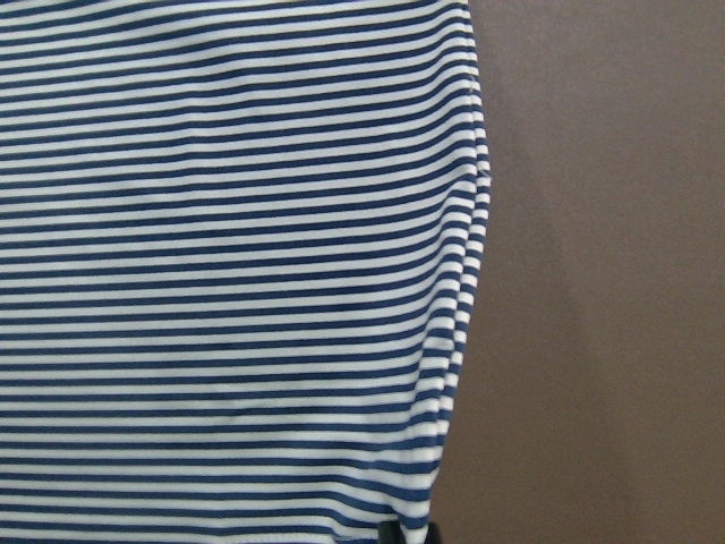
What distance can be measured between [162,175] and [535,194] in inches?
5.68

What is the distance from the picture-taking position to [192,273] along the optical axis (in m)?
0.199

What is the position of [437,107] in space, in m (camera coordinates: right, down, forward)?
(0.027, -0.061, 0.194)

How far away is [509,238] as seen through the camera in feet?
0.643

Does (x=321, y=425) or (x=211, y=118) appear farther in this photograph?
(x=211, y=118)

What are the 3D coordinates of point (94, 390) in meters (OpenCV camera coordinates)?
(-0.101, 0.045, 0.195)

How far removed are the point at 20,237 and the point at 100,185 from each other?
0.038m

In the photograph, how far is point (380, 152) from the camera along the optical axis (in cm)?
19.8

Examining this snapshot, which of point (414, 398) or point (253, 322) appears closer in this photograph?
point (414, 398)

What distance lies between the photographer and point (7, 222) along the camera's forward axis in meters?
0.211

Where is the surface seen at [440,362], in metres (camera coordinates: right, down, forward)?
(0.024, 0.029, 0.167)

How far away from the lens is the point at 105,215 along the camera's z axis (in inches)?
8.16

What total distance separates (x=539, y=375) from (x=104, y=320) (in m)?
0.165

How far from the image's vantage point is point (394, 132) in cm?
19.9

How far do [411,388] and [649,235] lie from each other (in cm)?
10.4

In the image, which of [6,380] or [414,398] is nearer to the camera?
[414,398]

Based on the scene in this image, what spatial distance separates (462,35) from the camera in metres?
0.194

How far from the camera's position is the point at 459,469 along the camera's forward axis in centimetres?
19.2

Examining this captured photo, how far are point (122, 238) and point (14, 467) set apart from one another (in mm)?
93

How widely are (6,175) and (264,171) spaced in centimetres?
10.9

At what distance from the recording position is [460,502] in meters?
0.191
